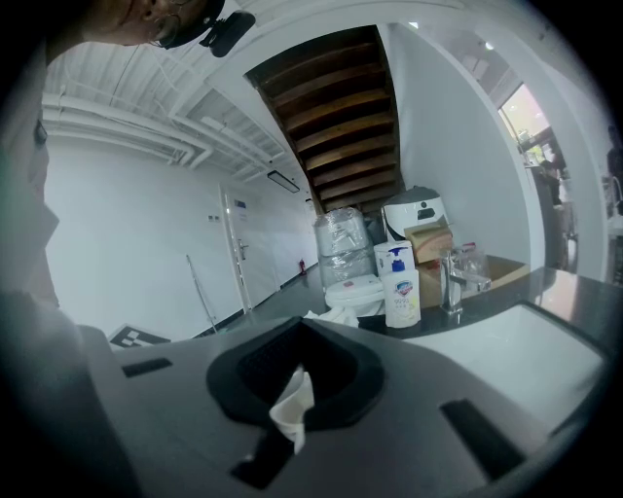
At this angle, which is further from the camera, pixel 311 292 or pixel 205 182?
pixel 311 292

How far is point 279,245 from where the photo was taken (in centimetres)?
322.0

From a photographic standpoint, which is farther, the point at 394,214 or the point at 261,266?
the point at 261,266

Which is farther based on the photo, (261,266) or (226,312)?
(261,266)

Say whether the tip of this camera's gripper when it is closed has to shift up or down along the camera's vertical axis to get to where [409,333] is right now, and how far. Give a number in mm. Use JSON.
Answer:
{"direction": "down", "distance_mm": 149}

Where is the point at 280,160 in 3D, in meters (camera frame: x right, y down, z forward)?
(-0.502, -1.680, 2.520)

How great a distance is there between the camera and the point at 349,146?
60.16 inches

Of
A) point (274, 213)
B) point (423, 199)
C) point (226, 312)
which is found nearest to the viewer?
point (423, 199)

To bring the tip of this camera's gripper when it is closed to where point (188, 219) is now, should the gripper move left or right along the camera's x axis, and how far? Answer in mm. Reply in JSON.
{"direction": "left", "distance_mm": 1453}

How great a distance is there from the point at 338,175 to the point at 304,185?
87.09 inches

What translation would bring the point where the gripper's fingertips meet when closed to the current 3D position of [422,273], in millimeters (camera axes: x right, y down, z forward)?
(740, 108, 679)

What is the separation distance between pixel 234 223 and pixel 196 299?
4.133 feet

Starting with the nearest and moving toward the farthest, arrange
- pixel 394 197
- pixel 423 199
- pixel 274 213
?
1. pixel 423 199
2. pixel 394 197
3. pixel 274 213

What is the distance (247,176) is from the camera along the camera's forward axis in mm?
2475

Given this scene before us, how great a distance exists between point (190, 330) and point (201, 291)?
46.2 cm

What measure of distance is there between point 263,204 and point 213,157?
1.337 meters

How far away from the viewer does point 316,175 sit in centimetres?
192.9

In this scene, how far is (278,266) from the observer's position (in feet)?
9.921

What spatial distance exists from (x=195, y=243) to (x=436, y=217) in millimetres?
2490

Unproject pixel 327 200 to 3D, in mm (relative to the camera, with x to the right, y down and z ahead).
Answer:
(331, -781, 2330)

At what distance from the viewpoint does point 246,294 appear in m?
2.113

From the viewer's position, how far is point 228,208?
211.5 cm

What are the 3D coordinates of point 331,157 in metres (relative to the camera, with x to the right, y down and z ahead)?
(0.295, -1.121, 1.619)

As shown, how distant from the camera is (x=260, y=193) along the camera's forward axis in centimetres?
294.0

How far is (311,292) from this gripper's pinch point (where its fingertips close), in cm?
239.4

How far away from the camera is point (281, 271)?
121.50 inches

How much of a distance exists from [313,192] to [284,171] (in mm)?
1408
